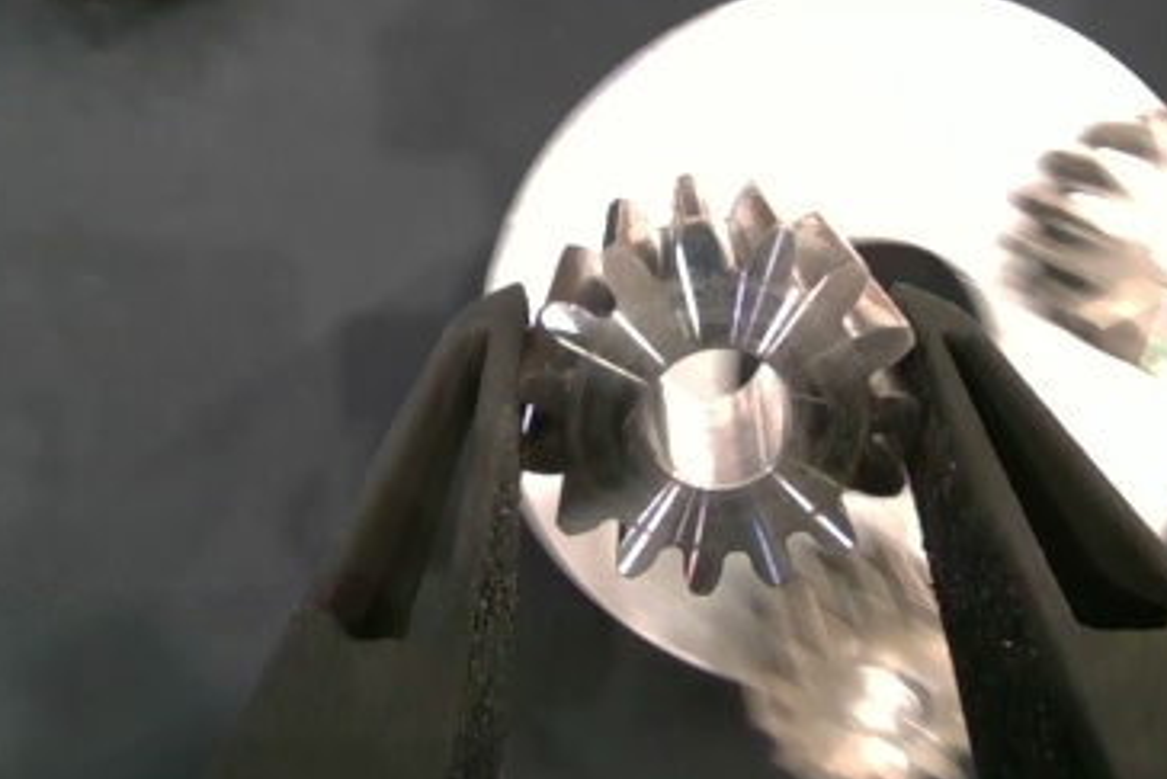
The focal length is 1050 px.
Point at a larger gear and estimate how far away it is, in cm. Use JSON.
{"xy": [719, 331], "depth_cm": 10.6}
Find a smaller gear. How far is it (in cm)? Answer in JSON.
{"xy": [847, 684], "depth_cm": 18.4}
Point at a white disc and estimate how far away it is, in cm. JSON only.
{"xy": [876, 94], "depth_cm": 18.7}
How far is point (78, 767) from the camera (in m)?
0.231
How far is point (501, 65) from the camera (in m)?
0.189
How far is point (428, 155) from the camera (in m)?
0.194
